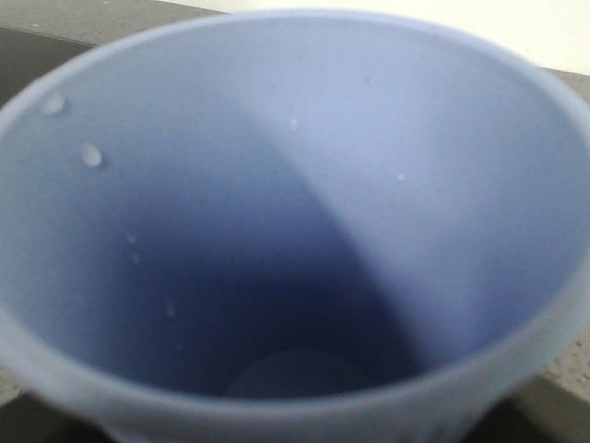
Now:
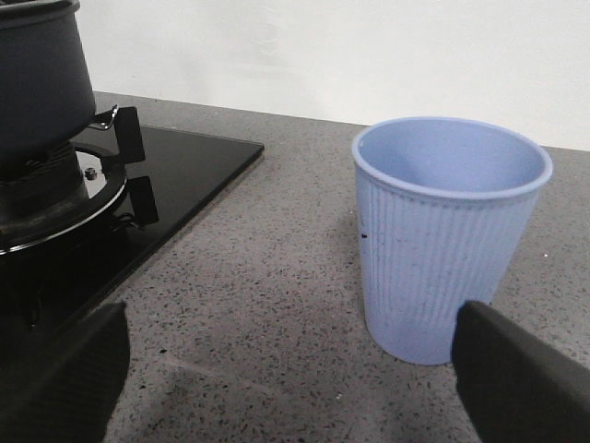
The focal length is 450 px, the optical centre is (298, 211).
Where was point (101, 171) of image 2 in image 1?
out of view
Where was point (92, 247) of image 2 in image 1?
out of view
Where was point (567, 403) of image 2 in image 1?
on the gripper
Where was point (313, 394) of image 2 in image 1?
out of view
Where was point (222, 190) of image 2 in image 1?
hidden
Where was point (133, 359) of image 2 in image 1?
out of view
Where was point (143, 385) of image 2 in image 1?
out of view
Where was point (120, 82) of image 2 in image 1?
out of view
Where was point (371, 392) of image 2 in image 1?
out of view
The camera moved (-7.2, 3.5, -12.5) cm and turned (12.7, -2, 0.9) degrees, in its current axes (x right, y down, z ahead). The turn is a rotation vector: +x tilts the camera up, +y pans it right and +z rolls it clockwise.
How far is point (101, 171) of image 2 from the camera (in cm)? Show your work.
In image 1: out of view, so can't triangulate
Depth by eye ≈ 39.6 cm
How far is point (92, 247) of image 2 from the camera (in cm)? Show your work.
In image 1: out of view, so can't triangulate
Depth by eye ≈ 31.6 cm
